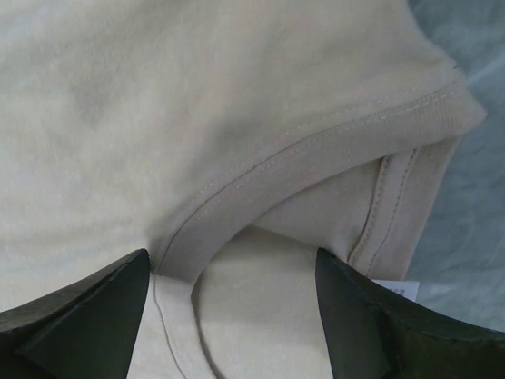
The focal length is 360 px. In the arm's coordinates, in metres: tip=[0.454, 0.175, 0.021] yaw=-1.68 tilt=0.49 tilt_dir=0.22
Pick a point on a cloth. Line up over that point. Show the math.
Cloth: at (115, 126)
Going straight down, the gripper lands at: (233, 252)
Offset right in the image ≈ -0.048 m
Offset up in the image ≈ 0.052 m
Image right, in the arm's axes = (cos(yaw), sin(yaw)) = (cos(-1.68), sin(-1.68)) = (-0.109, -0.994)
Image up, in the arm's axes = (-sin(yaw), cos(yaw)) = (0.994, -0.109)
Move = offset right × image right + offset up × image up = -0.048 × (-0.109, -0.994) + 0.052 × (0.994, -0.109) = (0.057, 0.042) m
New position = tip + move = (0.454, 0.175) + (0.057, 0.042) = (0.511, 0.217) m
Length of the move = √(0.057² + 0.042²) = 0.071 m
Lined up before moving (within 0.02 m)? 0.071 ≥ 0.02, so no
